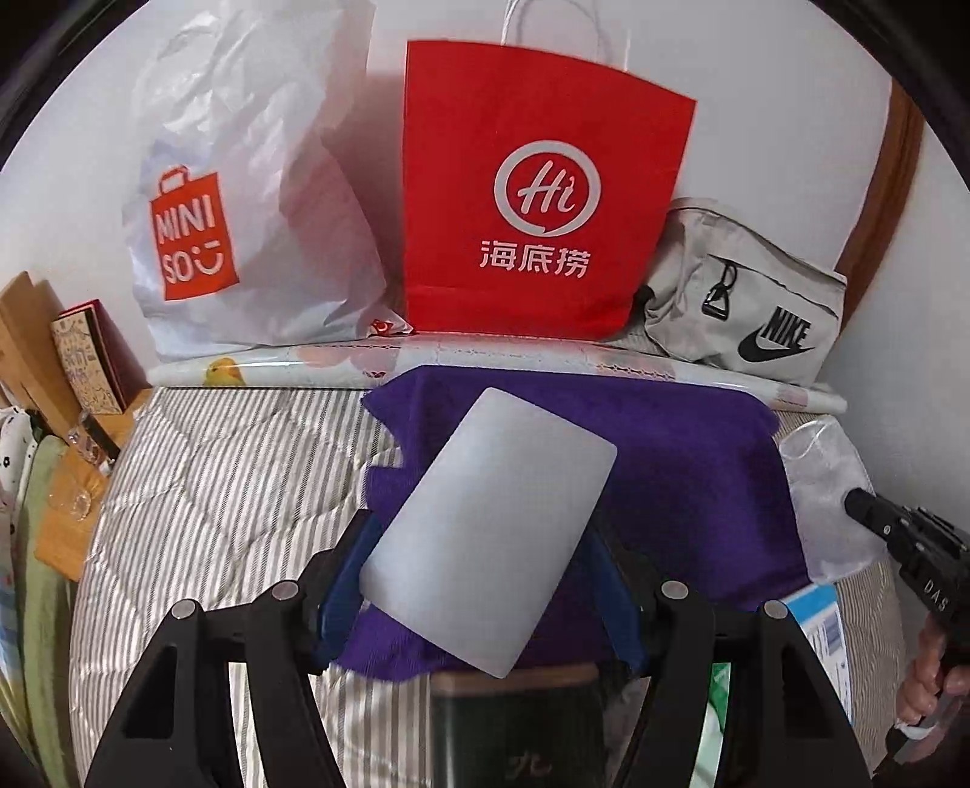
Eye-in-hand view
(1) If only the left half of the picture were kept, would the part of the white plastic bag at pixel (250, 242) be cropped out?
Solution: no
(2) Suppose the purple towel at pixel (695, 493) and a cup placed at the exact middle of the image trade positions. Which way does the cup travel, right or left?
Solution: right
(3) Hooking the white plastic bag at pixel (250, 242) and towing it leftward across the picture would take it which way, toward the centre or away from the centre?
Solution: away from the centre
